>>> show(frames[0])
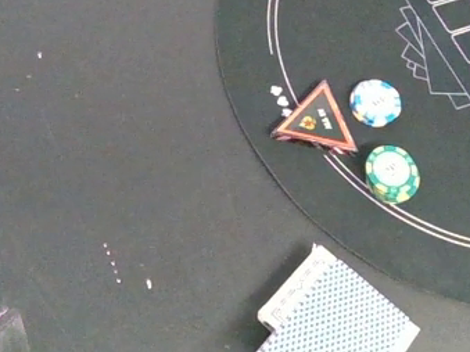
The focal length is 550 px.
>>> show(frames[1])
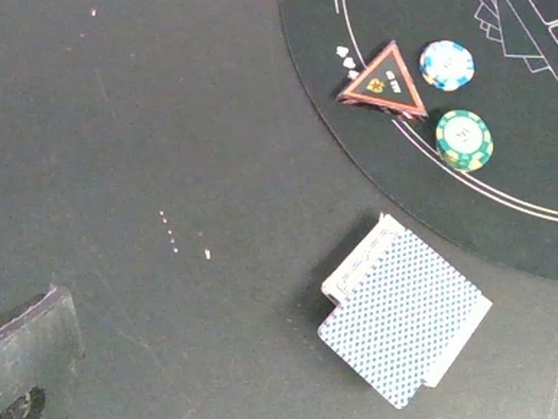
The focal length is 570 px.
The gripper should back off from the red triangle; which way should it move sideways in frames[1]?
left

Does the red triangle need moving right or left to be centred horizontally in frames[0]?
left

